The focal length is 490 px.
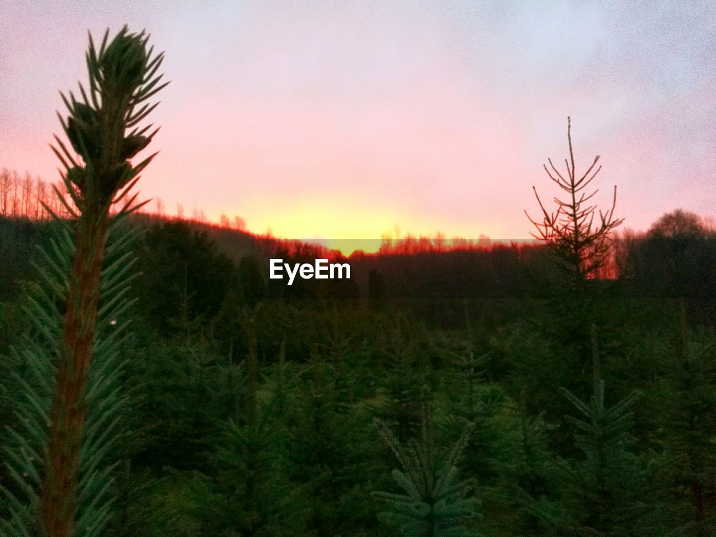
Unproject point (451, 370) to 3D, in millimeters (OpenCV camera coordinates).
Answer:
(2950, 3214, 15406)

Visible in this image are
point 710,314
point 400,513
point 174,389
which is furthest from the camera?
point 710,314

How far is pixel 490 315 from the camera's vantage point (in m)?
38.3

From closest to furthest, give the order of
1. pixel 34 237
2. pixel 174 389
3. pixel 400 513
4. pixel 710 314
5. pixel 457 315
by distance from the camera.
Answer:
pixel 34 237
pixel 400 513
pixel 174 389
pixel 710 314
pixel 457 315

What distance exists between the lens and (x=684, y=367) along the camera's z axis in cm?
577

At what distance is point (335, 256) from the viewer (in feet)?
120

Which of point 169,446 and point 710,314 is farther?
point 710,314

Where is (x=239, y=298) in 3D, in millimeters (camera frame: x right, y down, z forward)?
(-7038, 1814, 29109)

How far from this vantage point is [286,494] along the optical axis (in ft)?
17.7

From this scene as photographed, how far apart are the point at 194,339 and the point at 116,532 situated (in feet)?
50.2

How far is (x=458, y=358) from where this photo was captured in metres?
10.9

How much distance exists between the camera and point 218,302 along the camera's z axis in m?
30.6

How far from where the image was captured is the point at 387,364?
23.6 m

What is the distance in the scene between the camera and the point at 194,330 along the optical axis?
75.8ft

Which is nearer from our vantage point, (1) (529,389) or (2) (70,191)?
(2) (70,191)

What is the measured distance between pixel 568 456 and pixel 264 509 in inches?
158

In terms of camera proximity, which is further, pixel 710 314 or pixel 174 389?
pixel 710 314

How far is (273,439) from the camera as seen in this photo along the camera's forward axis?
513 centimetres

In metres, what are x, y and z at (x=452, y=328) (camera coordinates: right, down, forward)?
(7.83, 4.92, 40.41)

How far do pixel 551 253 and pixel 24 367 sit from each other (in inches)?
255

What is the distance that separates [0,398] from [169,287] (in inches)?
910

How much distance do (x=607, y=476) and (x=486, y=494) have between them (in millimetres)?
6244

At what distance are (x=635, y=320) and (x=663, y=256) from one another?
30325 mm
